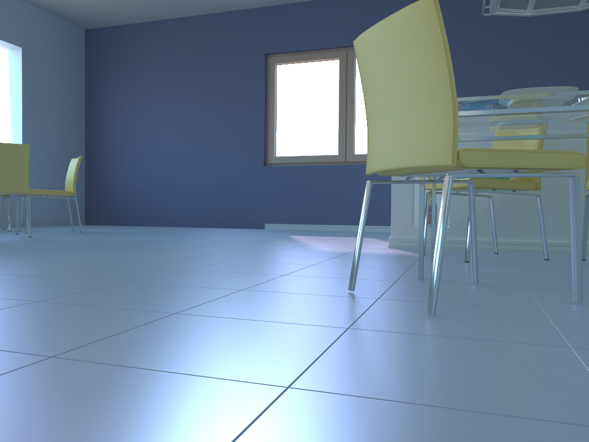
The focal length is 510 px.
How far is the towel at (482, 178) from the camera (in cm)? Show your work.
Opposite edges: (458, 178), (511, 178)
Real size ≈ 26.0 cm
Size in the image = 511 − 458 = 53 px
Distance = focal length × real size ÷ size in the image = 510 × 26.0 ÷ 53 = 250.2 cm
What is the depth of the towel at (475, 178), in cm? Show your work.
Opposite edges: (459, 179), (509, 179)
Real size ≈ 24.6 cm
Size in the image = 509 − 459 = 50 px
Distance = focal length × real size ÷ size in the image = 510 × 24.6 ÷ 50 = 250.9 cm
